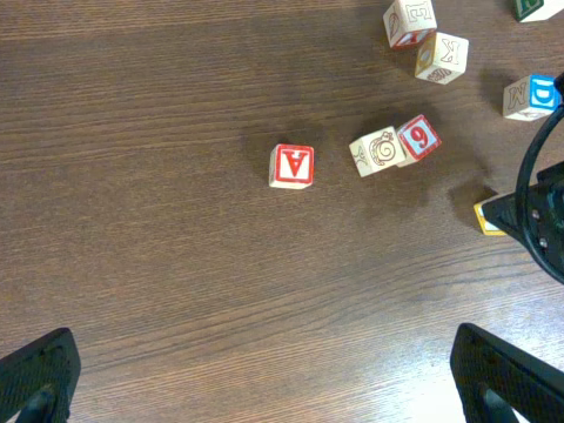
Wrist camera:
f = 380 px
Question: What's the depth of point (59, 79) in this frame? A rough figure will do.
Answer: 30 cm

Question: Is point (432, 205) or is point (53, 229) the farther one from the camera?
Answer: Point (432, 205)

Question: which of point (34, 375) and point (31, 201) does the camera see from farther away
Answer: Point (31, 201)

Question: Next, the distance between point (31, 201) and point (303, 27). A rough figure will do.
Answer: 27 cm

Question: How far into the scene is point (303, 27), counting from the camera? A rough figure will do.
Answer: 34 cm

